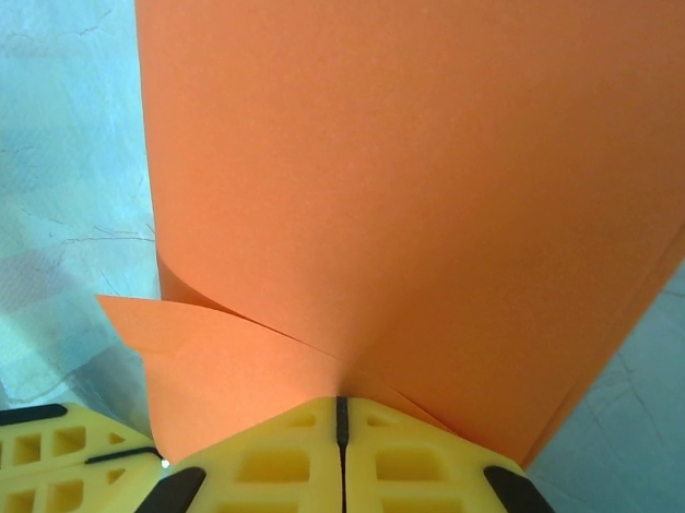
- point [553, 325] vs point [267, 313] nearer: Point [553, 325].
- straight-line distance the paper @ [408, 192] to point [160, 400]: 11.6 cm.
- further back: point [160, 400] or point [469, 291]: Point [160, 400].
